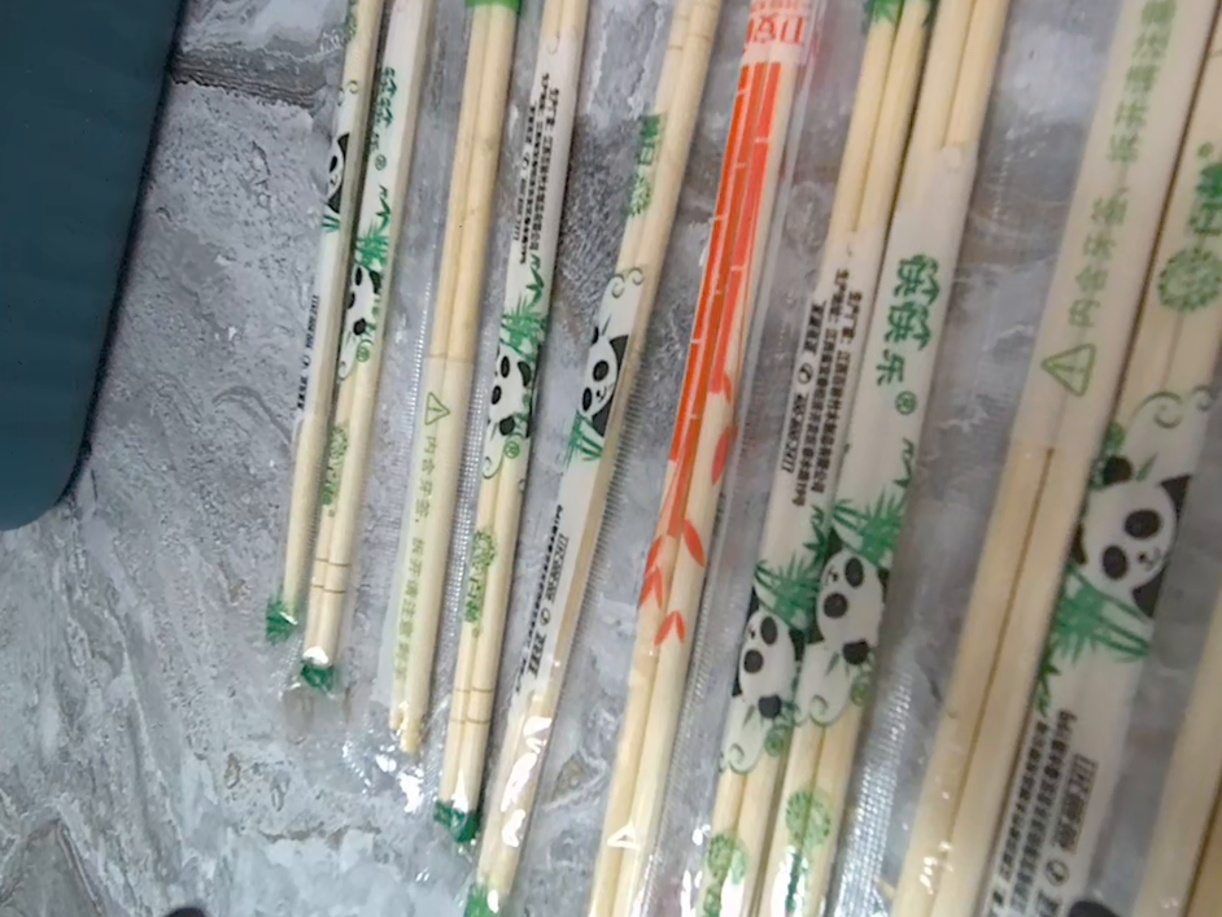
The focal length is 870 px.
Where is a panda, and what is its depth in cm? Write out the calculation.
Pixel: (852, 579)
Endpoints: (828, 721), (859, 554)
Span in pixels = sqrt((859 - 828)^2 + (721 - 554)^2) = 170 px
Actual span ≈ 2.6 cm
Depth = focal length * actual span / span in pixels = 870 * 2.6 / 170 = 13.3 cm
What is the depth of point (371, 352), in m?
0.213
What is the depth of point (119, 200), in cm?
27.2
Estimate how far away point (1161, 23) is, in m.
0.120
